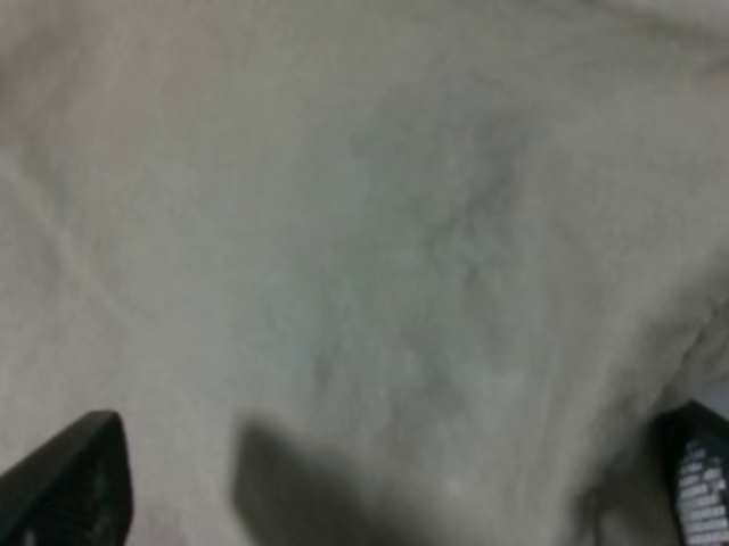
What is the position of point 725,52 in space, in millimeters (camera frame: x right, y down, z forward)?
(64, -39, 121)

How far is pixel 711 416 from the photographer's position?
106 mm

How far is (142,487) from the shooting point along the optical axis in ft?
0.509

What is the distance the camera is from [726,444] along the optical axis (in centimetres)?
9.7

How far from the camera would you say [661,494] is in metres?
0.115

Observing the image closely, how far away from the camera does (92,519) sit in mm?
104

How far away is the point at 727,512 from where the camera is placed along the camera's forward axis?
9.7 centimetres

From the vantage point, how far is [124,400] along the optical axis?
0.160m

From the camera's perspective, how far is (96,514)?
0.343ft

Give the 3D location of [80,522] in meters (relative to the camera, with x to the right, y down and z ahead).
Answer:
(-0.041, 0.035, 0.100)

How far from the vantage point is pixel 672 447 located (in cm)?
11.1
